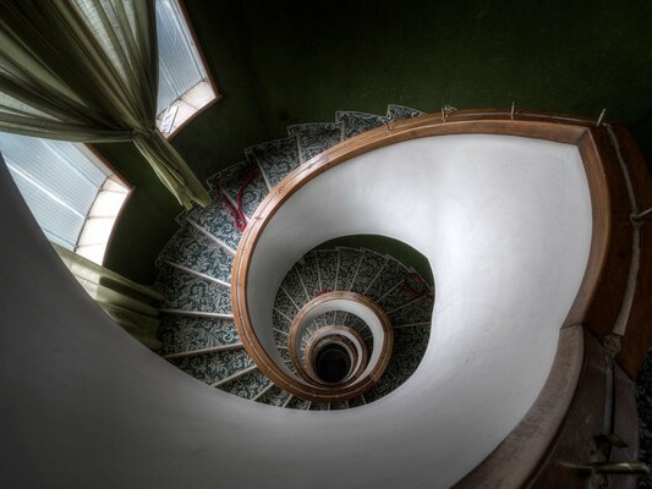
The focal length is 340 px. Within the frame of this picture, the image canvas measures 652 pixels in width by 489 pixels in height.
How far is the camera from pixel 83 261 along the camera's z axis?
2.28 meters

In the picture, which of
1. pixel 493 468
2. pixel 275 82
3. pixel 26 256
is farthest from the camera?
pixel 275 82

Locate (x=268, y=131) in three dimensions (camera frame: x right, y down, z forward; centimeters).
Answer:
(-58, -116, 350)

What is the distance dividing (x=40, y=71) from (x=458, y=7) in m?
2.34

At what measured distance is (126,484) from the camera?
705mm

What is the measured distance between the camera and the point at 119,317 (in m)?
2.64

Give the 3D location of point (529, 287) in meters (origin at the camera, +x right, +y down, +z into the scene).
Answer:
(0.65, 0.14, 1.05)

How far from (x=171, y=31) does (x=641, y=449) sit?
3.31 metres

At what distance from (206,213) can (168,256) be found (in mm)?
557

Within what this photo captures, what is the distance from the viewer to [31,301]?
2.40 ft

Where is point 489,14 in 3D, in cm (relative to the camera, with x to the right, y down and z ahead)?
(102, -143, 206)

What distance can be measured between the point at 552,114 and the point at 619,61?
1090 millimetres

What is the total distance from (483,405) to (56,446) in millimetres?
928

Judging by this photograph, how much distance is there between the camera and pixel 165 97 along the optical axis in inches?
114

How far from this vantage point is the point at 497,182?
1.41 metres

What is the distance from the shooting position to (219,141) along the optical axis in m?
3.26

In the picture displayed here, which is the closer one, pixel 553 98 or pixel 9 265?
pixel 9 265

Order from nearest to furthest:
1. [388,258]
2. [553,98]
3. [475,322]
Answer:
[475,322]
[553,98]
[388,258]

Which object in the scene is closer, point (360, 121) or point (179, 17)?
point (179, 17)

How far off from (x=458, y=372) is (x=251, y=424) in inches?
30.3

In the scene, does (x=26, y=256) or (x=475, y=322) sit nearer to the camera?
(x=26, y=256)

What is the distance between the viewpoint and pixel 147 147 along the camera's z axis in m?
2.27

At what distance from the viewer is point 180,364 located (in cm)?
310
